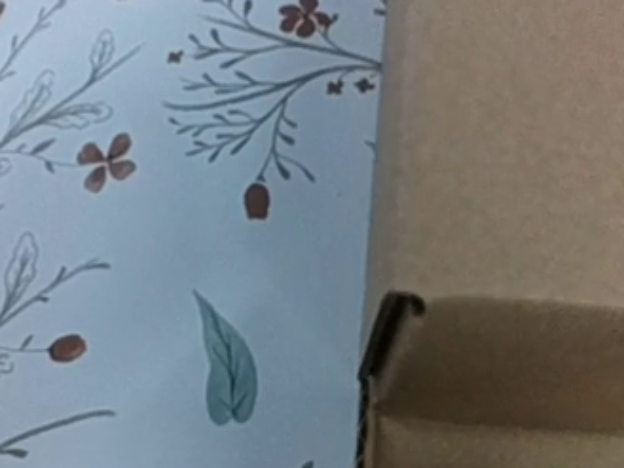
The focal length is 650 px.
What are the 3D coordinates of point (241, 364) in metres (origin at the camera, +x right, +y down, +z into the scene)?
(-0.014, 0.025, 0.122)

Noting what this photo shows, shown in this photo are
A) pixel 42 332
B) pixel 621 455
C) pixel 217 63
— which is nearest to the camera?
pixel 621 455

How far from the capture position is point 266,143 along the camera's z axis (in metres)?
0.139

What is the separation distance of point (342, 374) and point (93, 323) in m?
0.051

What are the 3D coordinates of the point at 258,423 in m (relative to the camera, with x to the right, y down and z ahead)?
(-0.010, 0.035, 0.117)

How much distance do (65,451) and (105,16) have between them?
0.347ft

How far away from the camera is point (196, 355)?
0.402 feet

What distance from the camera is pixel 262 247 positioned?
0.130m

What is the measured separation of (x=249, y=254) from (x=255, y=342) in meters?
0.018

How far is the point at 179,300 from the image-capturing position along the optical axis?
0.127m

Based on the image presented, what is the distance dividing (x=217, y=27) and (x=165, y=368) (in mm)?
82

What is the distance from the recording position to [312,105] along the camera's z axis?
0.142m

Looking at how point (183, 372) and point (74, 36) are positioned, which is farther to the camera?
point (74, 36)

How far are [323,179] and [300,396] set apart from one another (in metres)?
0.045

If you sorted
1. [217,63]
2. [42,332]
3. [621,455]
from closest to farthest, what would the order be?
[621,455]
[42,332]
[217,63]

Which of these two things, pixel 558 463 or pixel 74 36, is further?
pixel 74 36

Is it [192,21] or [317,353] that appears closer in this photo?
[317,353]

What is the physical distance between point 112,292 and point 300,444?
1.91 inches

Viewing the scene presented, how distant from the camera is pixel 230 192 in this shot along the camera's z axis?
0.135 m

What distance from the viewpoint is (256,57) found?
14.7cm

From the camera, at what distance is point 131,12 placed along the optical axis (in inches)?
6.08

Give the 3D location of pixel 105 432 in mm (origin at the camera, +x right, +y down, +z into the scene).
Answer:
(-41, 38, 118)

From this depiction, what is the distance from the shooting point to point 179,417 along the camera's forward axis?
0.118 m
